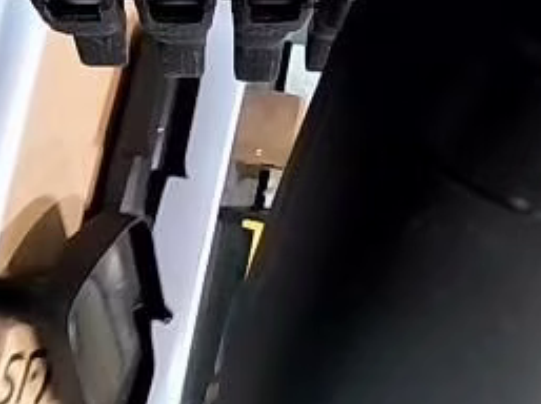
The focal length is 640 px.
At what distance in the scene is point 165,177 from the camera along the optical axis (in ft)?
2.187

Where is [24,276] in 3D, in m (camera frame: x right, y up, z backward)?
(-0.184, -0.056, -0.479)

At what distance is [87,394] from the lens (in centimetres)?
53.9

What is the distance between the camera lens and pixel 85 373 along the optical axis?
52.7cm

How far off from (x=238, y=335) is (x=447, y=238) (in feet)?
0.090

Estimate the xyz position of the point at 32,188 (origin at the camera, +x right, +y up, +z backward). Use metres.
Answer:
(-0.185, 0.010, -0.489)

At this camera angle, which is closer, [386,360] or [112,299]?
[386,360]

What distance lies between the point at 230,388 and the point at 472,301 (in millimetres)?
29

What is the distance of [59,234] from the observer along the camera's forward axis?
522 mm

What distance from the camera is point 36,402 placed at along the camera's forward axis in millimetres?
501

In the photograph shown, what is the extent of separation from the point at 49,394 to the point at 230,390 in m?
0.491

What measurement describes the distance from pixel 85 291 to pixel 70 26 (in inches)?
15.39

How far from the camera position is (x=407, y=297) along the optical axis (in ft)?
0.184

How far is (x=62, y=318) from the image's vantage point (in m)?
0.467

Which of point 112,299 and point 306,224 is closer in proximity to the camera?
point 306,224

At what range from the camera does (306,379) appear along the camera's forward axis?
6.3cm

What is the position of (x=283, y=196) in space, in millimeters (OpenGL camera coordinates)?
(1, 1, -65)

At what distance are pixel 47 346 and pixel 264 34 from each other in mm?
410

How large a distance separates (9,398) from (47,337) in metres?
0.047

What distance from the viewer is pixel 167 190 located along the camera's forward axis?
0.693 meters
